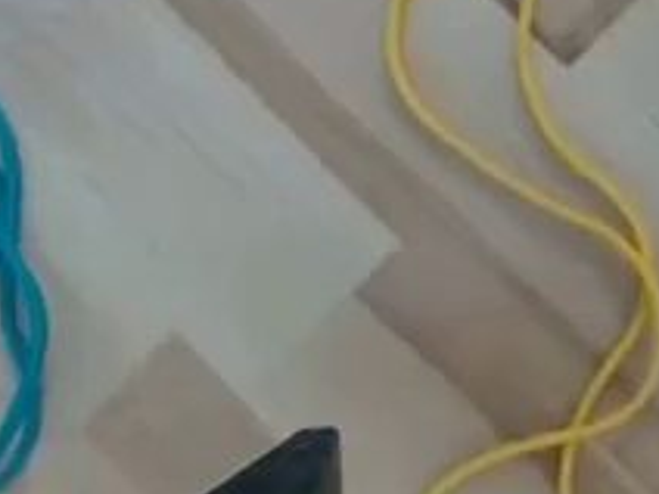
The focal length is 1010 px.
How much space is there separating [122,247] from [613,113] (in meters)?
0.10

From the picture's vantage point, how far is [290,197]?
19.5cm

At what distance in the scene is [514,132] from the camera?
18.3cm

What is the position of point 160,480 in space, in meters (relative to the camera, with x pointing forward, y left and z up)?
(0.201, 0.032, -0.046)

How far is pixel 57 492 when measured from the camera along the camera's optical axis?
20.7cm

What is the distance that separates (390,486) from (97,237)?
0.07 m

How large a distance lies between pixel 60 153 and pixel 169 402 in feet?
0.17

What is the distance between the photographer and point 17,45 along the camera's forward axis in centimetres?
21.2

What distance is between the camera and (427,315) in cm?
18.7

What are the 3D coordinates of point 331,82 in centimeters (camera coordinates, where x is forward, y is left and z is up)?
(19.3, -0.1, 3.1)

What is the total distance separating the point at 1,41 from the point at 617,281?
0.13 meters

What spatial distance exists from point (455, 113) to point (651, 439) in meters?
0.07

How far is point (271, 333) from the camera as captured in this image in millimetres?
196

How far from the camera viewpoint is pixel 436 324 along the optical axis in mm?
186

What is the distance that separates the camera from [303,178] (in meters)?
0.19

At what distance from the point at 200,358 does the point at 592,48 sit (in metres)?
0.09

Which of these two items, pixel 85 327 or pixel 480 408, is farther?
pixel 85 327

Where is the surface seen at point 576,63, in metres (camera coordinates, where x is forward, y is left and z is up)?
(0.180, -0.045, 0.033)

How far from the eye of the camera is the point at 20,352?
0.21 metres

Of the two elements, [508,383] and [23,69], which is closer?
[508,383]

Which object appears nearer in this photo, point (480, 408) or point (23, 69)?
point (480, 408)
